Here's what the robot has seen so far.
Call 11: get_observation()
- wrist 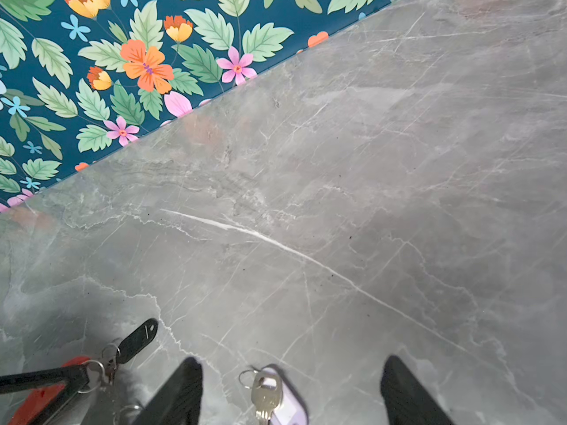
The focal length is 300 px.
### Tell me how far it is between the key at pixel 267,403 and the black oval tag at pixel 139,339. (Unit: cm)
15.2 cm

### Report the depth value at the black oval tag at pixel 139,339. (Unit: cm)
29.3 cm

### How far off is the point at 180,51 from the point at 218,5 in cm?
8.8 cm

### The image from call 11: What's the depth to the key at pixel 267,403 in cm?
21.0 cm

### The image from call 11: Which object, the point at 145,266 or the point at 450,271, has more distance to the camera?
the point at 145,266

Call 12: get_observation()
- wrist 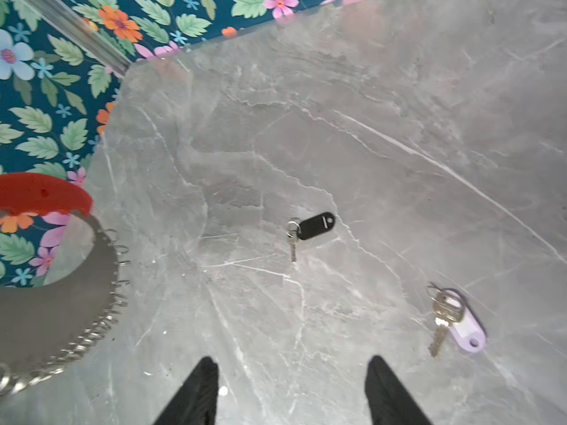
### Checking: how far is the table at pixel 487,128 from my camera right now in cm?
29.1 cm

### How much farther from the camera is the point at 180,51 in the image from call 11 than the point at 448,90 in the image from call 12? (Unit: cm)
12.2 cm

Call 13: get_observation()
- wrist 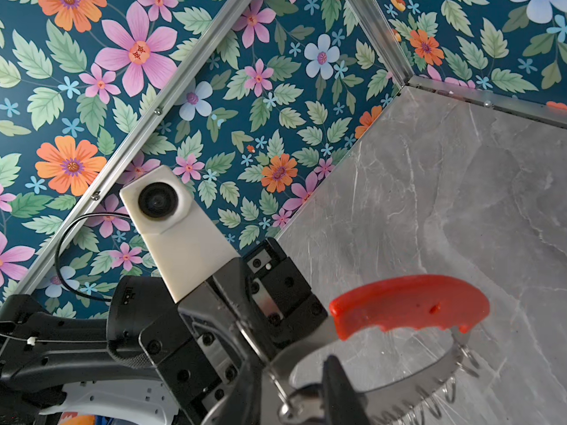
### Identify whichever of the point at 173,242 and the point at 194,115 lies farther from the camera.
the point at 194,115

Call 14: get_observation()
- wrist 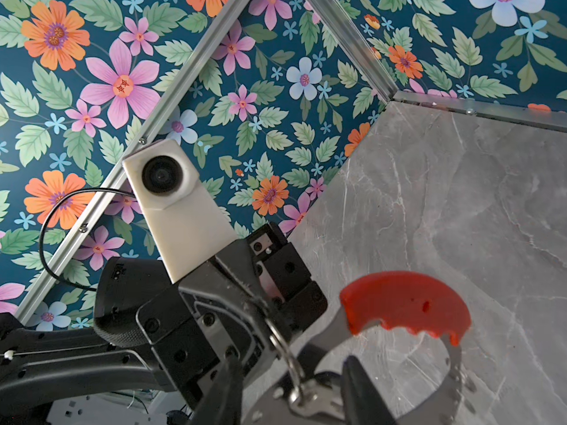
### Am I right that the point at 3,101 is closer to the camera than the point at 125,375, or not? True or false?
false

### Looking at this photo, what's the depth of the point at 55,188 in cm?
60.1 cm

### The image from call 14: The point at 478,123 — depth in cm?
49.3 cm

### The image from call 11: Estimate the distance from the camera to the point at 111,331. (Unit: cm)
31.8 cm

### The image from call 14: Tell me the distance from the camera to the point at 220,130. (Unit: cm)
66.6 cm

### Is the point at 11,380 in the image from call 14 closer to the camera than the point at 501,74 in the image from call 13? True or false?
true

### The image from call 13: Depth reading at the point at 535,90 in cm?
46.2 cm

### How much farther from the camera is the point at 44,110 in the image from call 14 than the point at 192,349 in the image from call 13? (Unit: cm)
36.5 cm

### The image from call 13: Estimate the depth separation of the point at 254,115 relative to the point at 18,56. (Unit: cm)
18.0 cm

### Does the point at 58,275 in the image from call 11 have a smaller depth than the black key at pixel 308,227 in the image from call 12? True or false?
false

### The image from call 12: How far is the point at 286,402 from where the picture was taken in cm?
30.9 cm

